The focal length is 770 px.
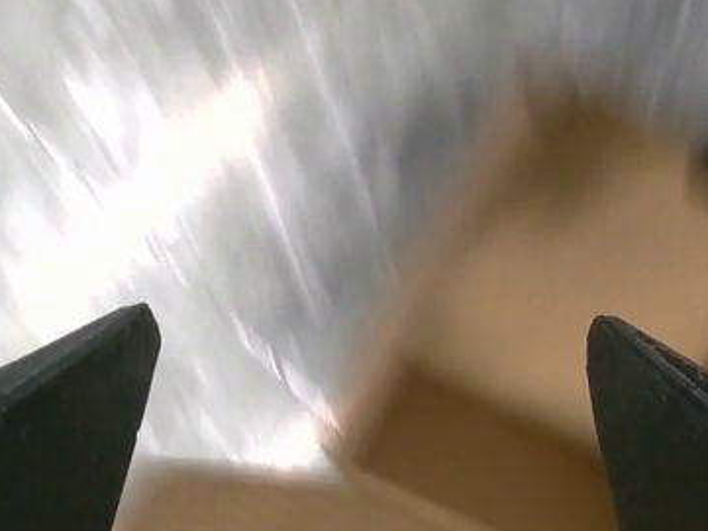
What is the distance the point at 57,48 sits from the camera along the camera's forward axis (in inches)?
9.37

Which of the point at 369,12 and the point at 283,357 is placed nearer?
the point at 369,12

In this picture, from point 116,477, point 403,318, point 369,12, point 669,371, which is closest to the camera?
point 669,371

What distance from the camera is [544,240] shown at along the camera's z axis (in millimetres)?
245

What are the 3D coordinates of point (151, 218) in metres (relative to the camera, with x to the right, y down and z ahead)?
(-0.065, -0.015, 0.251)

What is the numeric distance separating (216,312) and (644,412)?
171mm

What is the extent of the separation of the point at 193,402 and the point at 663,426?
192 mm

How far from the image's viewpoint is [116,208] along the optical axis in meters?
0.250

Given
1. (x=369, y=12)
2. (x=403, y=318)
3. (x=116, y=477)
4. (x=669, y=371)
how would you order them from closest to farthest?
(x=669, y=371) < (x=116, y=477) < (x=369, y=12) < (x=403, y=318)

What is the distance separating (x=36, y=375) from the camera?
0.353 ft

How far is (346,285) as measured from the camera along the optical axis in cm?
25.3

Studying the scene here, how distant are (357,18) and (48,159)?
108 mm

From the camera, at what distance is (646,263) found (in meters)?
0.246

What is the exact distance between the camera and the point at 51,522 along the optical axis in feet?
0.361

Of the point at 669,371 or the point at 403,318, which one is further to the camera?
the point at 403,318

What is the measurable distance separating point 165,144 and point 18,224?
0.056m

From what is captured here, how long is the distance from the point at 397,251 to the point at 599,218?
0.217 feet

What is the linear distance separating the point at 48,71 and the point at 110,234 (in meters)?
0.054

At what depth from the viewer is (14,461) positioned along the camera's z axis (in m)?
0.099

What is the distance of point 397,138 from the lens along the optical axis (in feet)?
0.786

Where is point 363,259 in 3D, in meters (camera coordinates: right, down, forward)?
(0.003, -0.002, 0.251)

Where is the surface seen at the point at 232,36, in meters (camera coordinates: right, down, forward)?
(-0.037, -0.070, 0.234)

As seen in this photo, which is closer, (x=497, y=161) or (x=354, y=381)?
(x=497, y=161)
